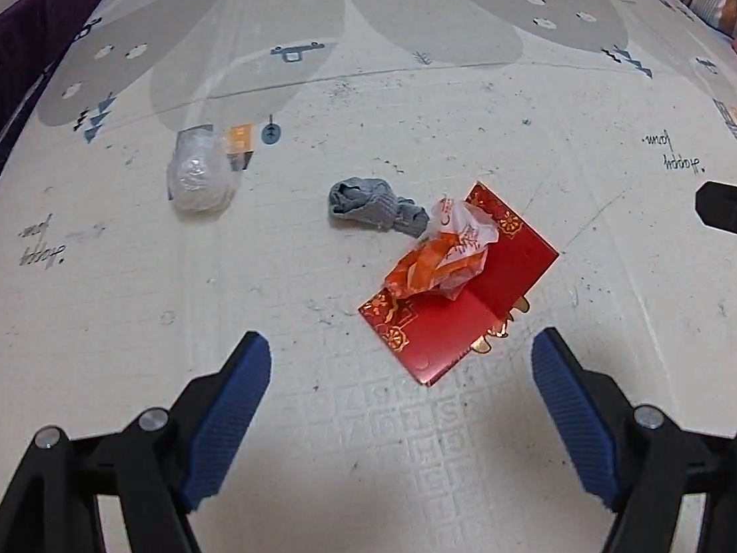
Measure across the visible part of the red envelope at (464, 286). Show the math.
True size ≈ 14.2 cm
Endpoints: (398, 358), (525, 222)
Apparent size = √((525 - 398)² + (358 - 222)²) = 186 px
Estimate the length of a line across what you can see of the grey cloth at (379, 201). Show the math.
True size ≈ 3.9 cm
Endpoints: (373, 225), (385, 182)
Apparent size = √((385 - 373)² + (225 - 182)²) = 45 px
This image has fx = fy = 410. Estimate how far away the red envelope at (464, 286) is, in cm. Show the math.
Distance = focal length × true size / apparent size = 410 × 14.2 / 186 = 31.3 cm
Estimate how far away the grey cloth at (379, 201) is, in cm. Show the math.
Distance = focal length × true size / apparent size = 410 × 3.9 / 45 = 35.5 cm
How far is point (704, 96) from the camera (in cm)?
54.7
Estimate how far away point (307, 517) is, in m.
0.236
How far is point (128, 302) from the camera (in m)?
0.305
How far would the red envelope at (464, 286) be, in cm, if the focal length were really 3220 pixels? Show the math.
Distance = focal length × true size / apparent size = 3220 × 14.2 / 186 = 245.8 cm
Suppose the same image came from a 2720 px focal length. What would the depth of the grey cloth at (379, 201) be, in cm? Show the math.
Distance = focal length × true size / apparent size = 2720 × 3.9 / 45 = 235.7 cm
